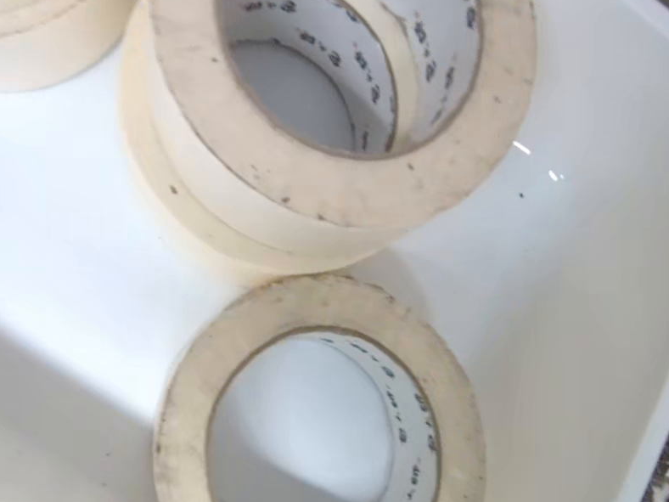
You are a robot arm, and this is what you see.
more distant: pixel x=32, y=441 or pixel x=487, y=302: pixel x=487, y=302
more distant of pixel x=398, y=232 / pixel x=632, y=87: pixel x=632, y=87
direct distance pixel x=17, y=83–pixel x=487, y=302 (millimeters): 206
